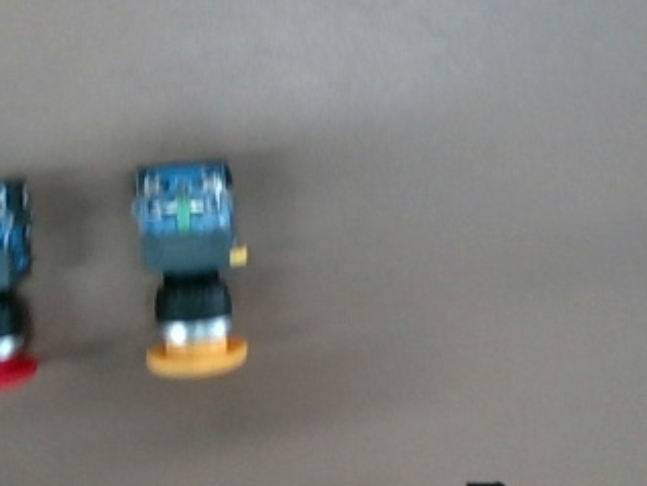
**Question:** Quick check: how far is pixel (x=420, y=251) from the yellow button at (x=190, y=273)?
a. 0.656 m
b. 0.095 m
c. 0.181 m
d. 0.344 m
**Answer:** b

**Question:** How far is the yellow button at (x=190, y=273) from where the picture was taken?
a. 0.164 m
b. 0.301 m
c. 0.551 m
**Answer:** b

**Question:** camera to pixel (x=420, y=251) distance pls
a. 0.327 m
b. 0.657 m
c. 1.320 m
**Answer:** a

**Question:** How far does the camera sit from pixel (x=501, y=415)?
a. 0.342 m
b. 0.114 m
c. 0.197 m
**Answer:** a

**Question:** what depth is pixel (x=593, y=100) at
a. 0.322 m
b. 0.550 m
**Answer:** a

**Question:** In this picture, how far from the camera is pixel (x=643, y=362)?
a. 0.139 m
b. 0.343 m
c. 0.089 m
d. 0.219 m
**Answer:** b

